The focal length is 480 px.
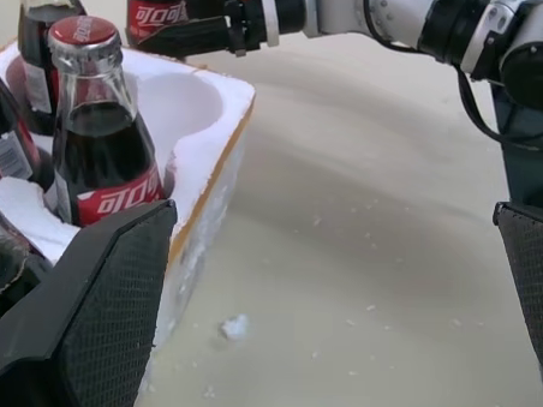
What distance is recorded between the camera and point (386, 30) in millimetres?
370

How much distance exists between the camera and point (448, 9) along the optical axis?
0.340 metres

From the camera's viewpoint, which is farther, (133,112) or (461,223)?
(461,223)

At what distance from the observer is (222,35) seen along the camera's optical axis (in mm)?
379

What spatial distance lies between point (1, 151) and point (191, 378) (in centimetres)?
16.2

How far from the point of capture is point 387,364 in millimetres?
303

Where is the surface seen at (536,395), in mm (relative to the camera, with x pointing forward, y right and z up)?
(300, 170, -124)

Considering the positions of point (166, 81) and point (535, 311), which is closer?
point (535, 311)

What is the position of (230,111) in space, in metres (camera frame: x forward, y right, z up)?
(0.304, -0.026, 0.060)

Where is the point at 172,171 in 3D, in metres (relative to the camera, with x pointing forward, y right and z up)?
(0.267, -0.055, 0.018)

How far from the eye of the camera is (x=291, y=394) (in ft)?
0.928

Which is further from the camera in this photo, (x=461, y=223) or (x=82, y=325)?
(x=461, y=223)

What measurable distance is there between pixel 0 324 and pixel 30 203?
19.5cm

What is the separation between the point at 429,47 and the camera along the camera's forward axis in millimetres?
359

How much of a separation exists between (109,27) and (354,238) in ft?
0.783

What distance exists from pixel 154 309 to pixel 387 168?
1.200ft

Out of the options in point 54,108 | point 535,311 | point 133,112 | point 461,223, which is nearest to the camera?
point 535,311

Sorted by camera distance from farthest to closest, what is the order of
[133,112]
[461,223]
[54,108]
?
1. [461,223]
2. [54,108]
3. [133,112]

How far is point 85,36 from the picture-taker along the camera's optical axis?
194 mm

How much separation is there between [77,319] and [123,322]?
1.4cm

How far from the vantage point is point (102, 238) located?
0.255 feet

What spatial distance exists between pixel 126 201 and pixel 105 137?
35mm

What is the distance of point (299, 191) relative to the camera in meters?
0.396
